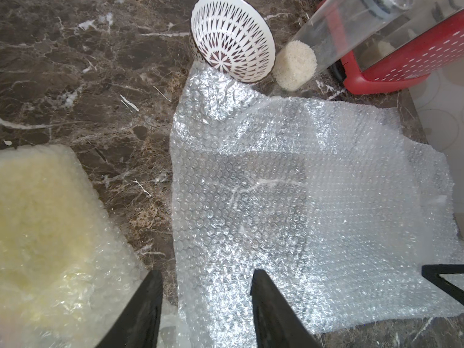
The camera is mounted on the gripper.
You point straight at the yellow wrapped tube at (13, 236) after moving one hundred nine millimetres to the left and three millimetres up.
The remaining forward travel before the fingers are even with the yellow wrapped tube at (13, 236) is twenty-three millimetres.
